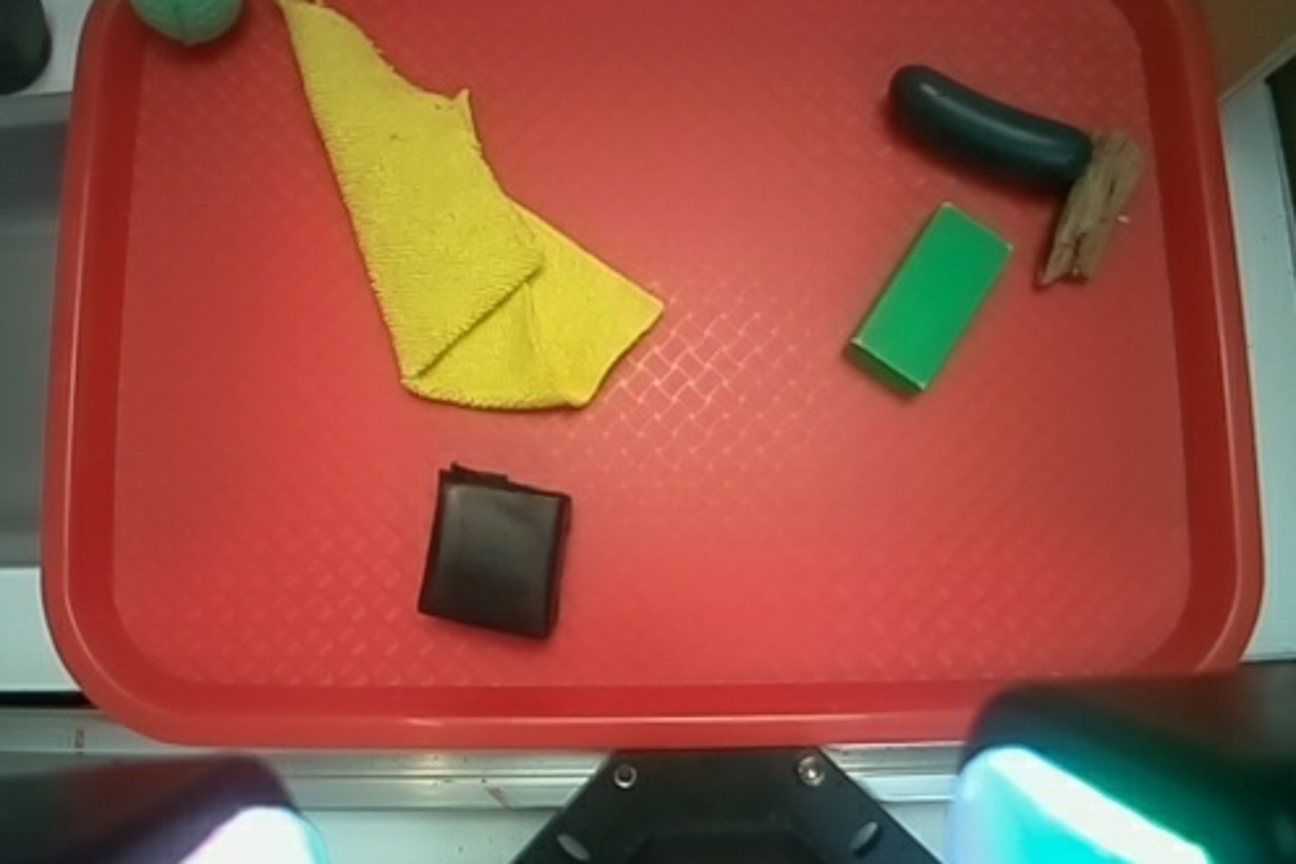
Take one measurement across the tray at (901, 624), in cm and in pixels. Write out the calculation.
True size ≈ 40.1 cm
Edges: (56, 319), (1239, 319)
Size in pixels = 1239 - 56 = 1183 px
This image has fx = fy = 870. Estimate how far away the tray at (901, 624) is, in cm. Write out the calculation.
Distance from the camera = focal length × true size / size in pixels = 870 × 40.1 / 1183 = 29.5 cm
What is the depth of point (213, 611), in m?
0.28
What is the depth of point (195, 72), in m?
0.30
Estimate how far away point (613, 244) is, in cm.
29.6
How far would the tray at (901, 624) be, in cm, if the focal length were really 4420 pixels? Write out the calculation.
Distance from the camera = focal length × true size / size in pixels = 4420 × 40.1 / 1183 = 149.8 cm
